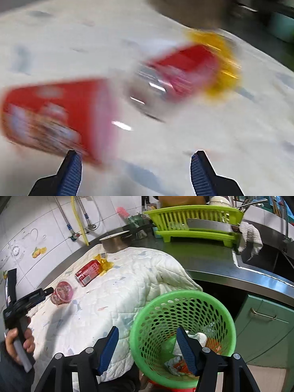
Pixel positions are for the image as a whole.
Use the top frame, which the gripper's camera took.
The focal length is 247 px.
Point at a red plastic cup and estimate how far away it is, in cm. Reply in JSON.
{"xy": [58, 121], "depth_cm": 19.5}
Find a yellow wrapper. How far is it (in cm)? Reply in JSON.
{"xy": [222, 67], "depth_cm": 30.4}
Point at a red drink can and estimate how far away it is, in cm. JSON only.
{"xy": [174, 77], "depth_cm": 25.7}
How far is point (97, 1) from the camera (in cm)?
50.0
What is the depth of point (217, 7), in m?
0.469
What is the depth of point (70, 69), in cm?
34.4
